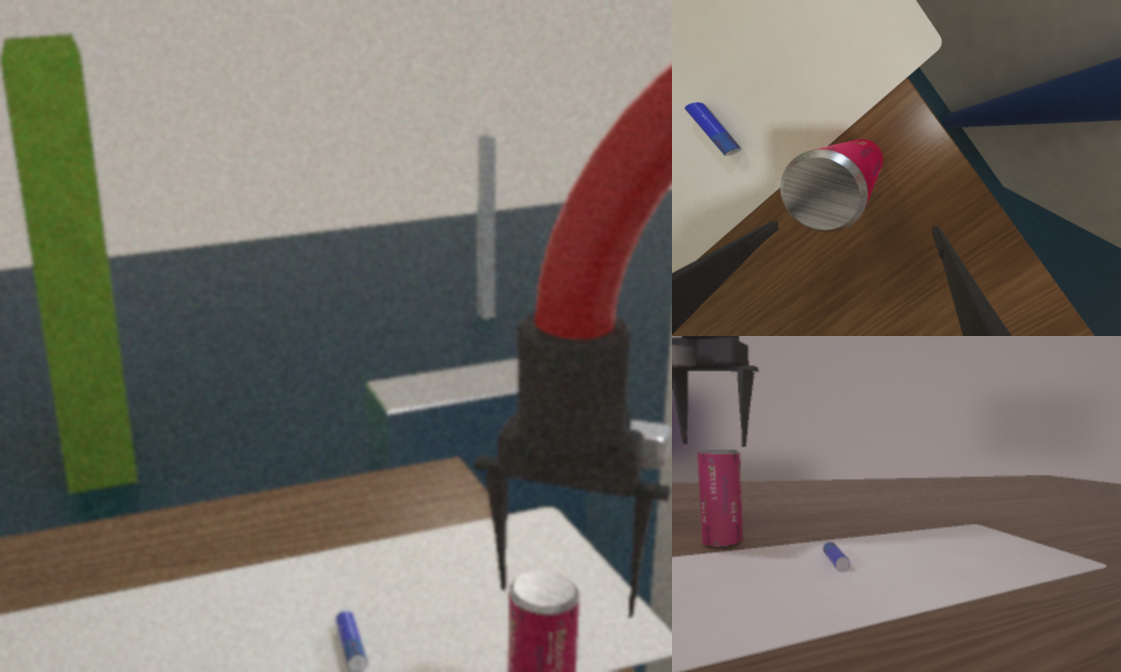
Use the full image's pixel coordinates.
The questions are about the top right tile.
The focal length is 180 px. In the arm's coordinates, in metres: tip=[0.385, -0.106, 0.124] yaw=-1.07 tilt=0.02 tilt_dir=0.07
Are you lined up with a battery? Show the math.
Battery: pixel (712, 128)
Spot straight below the gripper: (878, 172)
Offset right in the picture ~ -0.195 m
Offset up in the picture ~ 0.052 m
Picture right, in the arm's axes = (cos(yaw), sin(yaw)) = (cos(-1.07), sin(-1.07)) = (0.480, -0.877)
Picture up, in the arm's axes = (-sin(yaw), cos(yaw)) = (0.877, 0.480)
Move = offset right * picture right + offset up * picture up = -0.195 * (0.480, -0.877) + 0.052 * (0.877, 0.480) = (-0.048, 0.196) m
Goal = tip + move = (0.385, -0.106) + (-0.048, 0.196) = (0.337, 0.090) m
Length of the move = sqrt((-0.048)**2 + 0.196**2) = 0.202 m
Lined up (within 0.02 m)? 0.202 >= 0.02, so no
